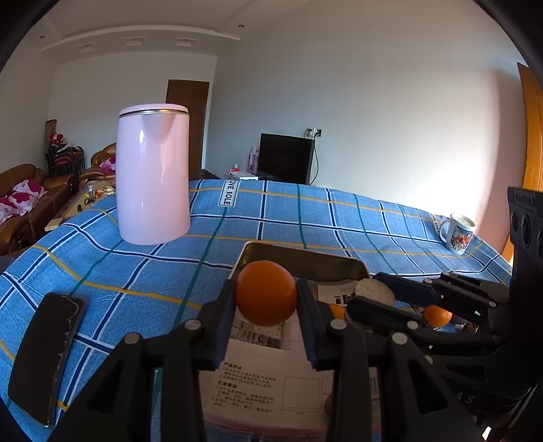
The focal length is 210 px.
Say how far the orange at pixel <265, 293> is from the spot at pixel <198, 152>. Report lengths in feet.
About 14.9ft, straight-line.
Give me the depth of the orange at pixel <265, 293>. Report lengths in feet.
Maybe 0.3ft.
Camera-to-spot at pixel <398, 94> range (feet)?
3.2ft.
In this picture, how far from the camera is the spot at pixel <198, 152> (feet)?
Depth: 13.3ft.
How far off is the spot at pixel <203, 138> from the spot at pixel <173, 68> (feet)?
Close to 5.7ft.
